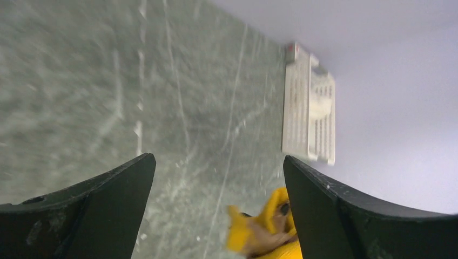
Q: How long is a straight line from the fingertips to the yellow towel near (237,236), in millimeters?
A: The straight-line distance between the gripper tips and the yellow towel near (237,236) is 90 mm.
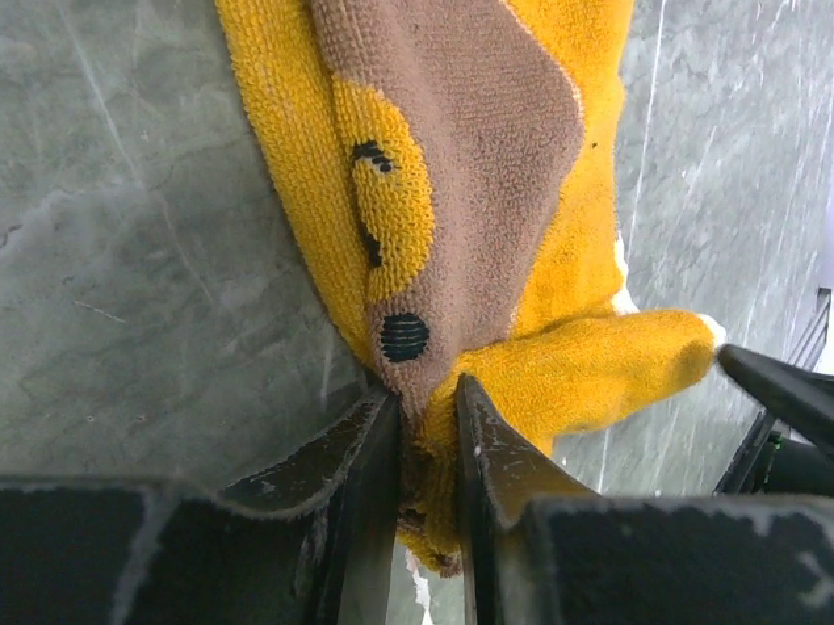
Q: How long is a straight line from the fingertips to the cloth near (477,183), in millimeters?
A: The straight-line distance between the gripper tips and the cloth near (477,183) is 53 mm.
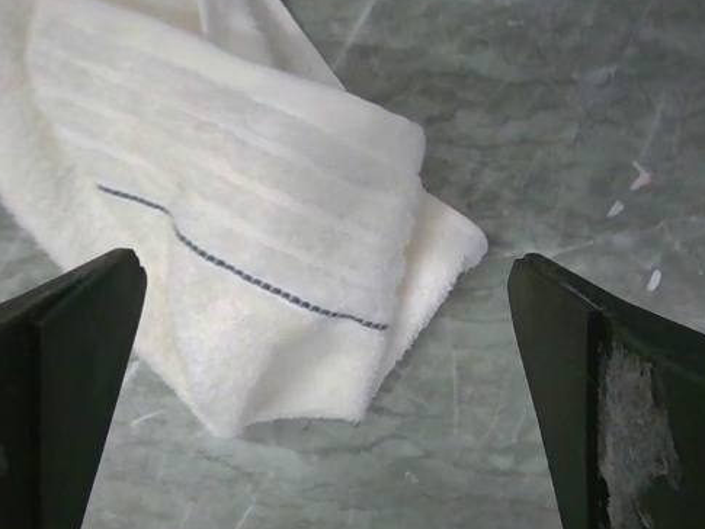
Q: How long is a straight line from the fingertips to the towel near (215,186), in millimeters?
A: The straight-line distance between the gripper tips and the towel near (215,186) is 84 mm.
